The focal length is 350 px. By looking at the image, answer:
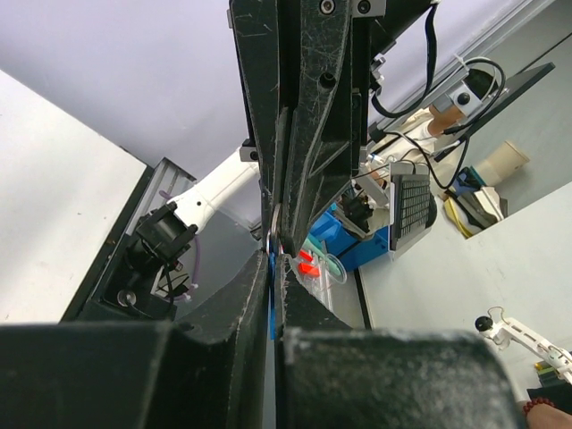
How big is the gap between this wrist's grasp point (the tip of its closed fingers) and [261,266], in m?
0.028

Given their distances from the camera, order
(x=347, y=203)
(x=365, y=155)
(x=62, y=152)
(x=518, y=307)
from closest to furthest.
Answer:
(x=365, y=155)
(x=62, y=152)
(x=347, y=203)
(x=518, y=307)

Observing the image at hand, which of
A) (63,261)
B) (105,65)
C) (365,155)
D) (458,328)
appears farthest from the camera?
(458,328)

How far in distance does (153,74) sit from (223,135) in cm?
18.4

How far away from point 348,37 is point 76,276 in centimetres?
52.4

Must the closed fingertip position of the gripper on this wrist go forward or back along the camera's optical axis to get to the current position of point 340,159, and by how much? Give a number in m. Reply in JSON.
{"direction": "forward", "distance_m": 0.049}

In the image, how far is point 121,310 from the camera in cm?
54.0

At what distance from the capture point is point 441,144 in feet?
1.985

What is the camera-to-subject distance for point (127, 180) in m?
0.703

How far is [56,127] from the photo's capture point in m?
0.652

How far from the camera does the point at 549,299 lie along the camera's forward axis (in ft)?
6.235

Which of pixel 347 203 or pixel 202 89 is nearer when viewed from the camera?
pixel 202 89

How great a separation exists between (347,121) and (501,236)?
2.521m

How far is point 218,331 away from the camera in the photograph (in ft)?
0.231

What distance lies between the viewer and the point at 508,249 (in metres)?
2.208

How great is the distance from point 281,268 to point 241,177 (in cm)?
42.8

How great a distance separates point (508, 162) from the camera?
8.725 ft

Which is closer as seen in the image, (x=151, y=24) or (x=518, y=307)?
(x=151, y=24)

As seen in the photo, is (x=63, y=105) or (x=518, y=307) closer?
(x=63, y=105)

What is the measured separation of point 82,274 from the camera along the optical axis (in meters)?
0.531

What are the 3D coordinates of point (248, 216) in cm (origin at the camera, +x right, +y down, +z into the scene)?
(-9.2, -0.5, 91.9)

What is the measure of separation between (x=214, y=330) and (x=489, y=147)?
3.499 meters

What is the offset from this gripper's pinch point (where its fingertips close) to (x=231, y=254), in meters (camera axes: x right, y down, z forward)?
(-0.115, 0.065, 0.659)

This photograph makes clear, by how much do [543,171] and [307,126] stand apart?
3091 millimetres

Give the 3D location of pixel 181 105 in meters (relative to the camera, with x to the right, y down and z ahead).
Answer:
(-0.214, -0.238, 0.734)

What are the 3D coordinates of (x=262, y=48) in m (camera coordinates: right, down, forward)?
(-0.010, -0.079, 0.162)

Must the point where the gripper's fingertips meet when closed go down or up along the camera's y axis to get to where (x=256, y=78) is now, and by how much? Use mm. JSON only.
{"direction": "up", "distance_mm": 83}
